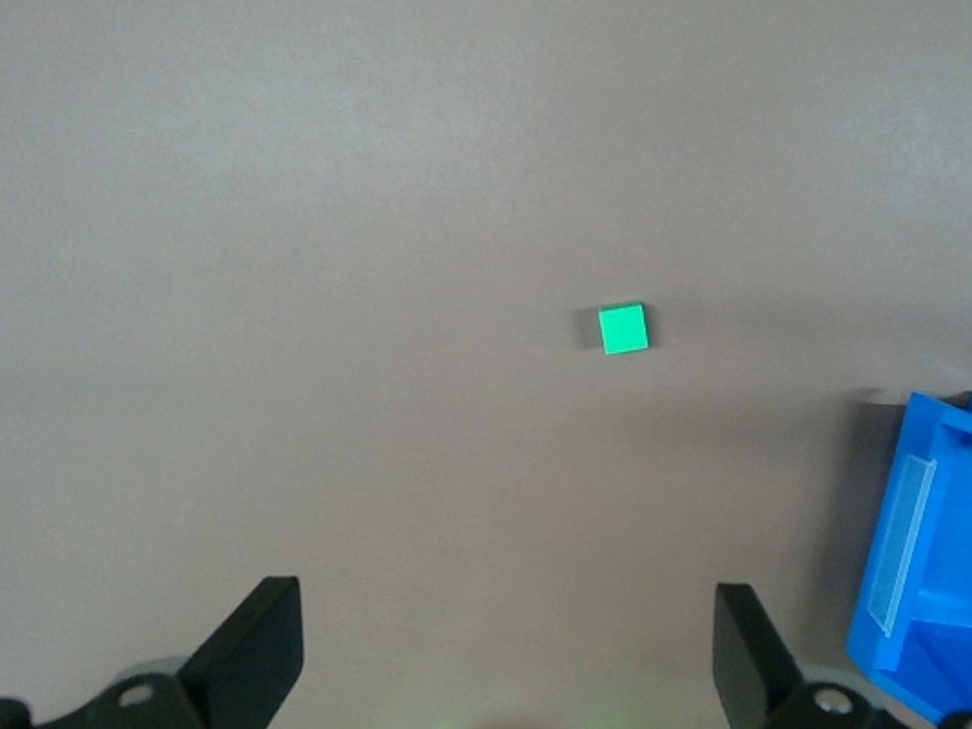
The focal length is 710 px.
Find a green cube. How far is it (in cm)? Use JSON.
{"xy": [622, 321], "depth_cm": 58.2}
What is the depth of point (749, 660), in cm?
12.2
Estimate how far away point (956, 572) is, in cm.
63.6
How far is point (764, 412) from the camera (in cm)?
60.9
